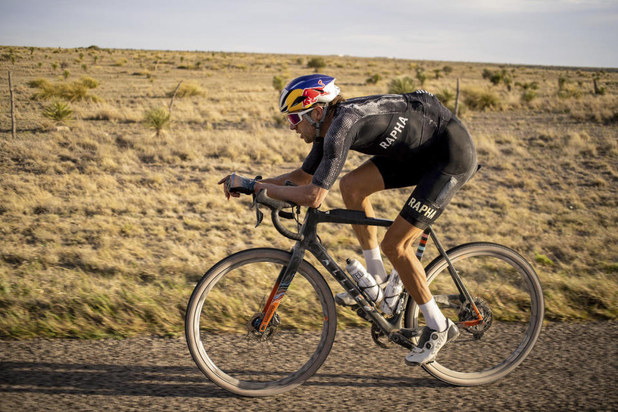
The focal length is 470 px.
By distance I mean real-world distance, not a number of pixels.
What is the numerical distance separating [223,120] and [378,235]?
1407 cm

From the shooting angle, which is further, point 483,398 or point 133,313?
point 133,313

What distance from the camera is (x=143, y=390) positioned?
2.76 m

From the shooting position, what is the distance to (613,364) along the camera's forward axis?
10.2ft

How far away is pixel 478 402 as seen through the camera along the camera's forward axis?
2.81m

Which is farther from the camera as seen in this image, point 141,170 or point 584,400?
point 141,170

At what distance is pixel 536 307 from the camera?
3186mm

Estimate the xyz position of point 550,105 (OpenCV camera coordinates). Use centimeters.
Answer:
(1282, -532, 2525)

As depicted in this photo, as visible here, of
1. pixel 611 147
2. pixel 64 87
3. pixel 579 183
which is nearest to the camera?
pixel 579 183

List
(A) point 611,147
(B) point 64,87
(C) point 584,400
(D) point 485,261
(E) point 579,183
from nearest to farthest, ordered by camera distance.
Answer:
1. (C) point 584,400
2. (D) point 485,261
3. (E) point 579,183
4. (A) point 611,147
5. (B) point 64,87

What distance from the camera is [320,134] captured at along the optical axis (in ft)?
9.64

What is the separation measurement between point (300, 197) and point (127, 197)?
7.49 metres

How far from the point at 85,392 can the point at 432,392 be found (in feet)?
6.68

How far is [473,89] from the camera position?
2516cm

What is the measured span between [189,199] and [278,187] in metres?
7.18

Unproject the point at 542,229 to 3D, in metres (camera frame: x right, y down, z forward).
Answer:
(3.97, 0.40, 8.07)

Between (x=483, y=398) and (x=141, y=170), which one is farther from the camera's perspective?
(x=141, y=170)

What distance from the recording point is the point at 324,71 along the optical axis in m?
52.6

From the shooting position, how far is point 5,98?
1916cm

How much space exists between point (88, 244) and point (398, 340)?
16.7ft

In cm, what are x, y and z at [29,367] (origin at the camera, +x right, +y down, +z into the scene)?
(-172, 100, 292)

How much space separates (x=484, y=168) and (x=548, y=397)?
1102 cm

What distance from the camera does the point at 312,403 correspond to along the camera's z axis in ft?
8.93
